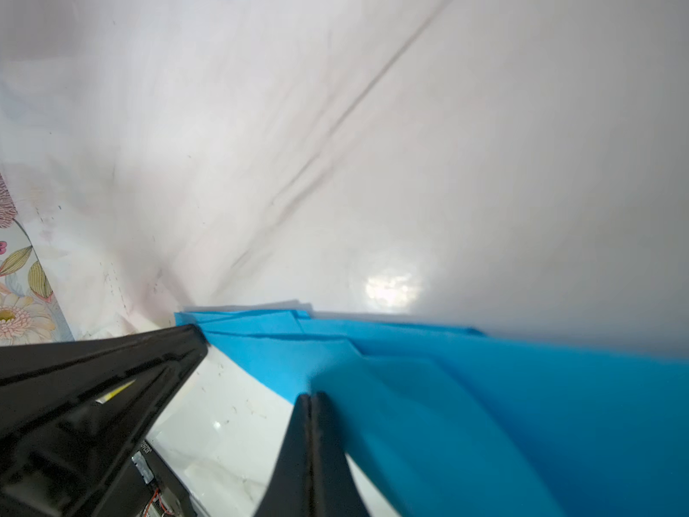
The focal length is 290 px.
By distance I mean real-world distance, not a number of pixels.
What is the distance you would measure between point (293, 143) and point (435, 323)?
4.9cm

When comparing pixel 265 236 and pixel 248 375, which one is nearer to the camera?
pixel 265 236

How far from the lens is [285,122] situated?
0.064 m

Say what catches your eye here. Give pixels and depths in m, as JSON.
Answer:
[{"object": "paper plane", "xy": [287, 353], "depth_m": 0.096}]

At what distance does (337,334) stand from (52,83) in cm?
20.0

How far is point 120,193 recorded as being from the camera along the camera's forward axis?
0.130 meters

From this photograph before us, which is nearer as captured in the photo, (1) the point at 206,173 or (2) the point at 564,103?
(2) the point at 564,103

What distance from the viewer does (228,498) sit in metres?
0.204

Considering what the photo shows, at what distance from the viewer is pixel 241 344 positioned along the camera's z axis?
113 millimetres

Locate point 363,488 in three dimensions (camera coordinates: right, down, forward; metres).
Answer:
(0.005, 0.071, 0.100)

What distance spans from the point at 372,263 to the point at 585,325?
0.119 feet

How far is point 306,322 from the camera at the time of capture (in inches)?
3.37

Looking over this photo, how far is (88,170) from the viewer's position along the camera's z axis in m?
0.146

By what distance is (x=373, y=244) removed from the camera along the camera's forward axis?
0.065 metres

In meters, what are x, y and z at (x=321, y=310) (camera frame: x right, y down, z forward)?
(-0.007, 0.014, 0.082)

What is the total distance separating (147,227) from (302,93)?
109 mm

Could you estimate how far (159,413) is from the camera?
0.123m

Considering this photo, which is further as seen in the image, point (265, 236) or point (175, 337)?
point (175, 337)
